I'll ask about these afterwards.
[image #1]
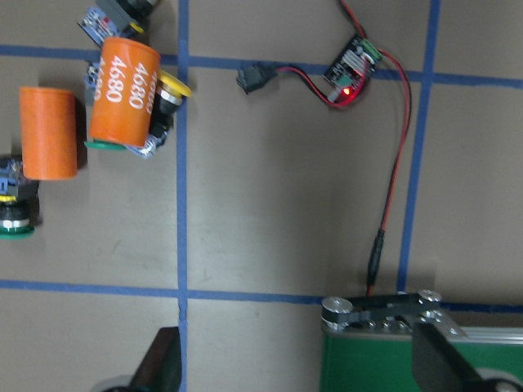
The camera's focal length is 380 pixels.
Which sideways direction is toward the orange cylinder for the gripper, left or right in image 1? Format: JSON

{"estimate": "left"}

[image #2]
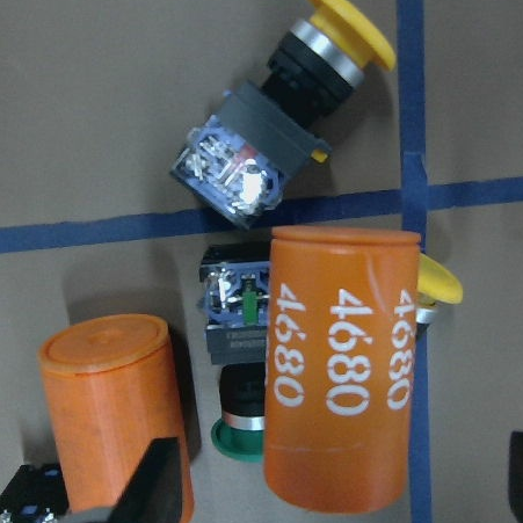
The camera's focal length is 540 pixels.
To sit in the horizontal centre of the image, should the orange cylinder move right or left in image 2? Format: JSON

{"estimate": "left"}

